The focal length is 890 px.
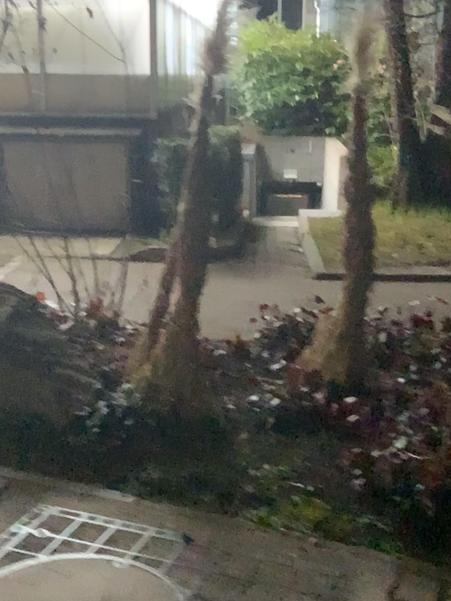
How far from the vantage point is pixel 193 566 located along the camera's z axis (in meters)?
2.83

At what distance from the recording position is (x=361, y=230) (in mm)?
4073

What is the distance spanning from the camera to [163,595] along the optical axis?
2642mm

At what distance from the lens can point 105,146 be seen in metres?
4.67

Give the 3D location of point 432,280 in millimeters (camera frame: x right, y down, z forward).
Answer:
(1125, -108, 4875)

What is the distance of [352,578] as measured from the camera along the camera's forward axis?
9.16 feet

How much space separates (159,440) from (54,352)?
0.61 m

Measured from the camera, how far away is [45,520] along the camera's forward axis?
10.0 ft

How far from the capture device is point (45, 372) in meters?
3.76

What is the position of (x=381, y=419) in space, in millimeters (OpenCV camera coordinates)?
(619, 469, 3540)

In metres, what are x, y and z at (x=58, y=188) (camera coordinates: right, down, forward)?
(-0.86, -0.58, 4.60)

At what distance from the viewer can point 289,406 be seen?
4.02 meters

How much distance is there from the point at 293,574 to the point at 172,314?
1276 mm

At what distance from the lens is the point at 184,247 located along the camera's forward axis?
11.9ft
